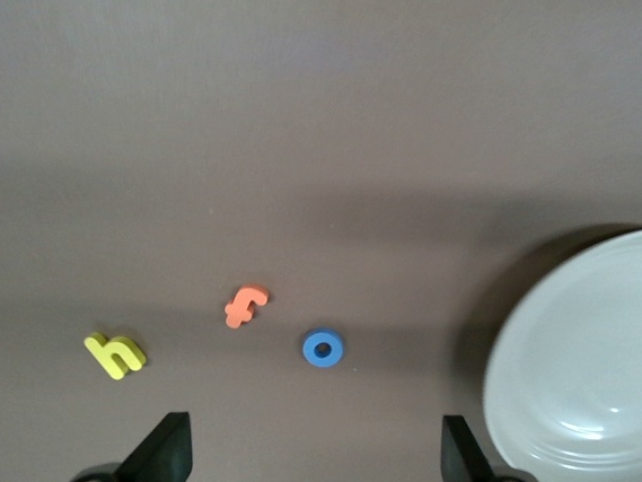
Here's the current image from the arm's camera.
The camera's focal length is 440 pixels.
Q: How far should the end effector advance along its axis to be level with the beige plate located at (616, 367) in m?
A: around 0.121 metres
Q: What direction, left or right, puts the gripper in line with the beige plate located at (616, 367)?
A: right
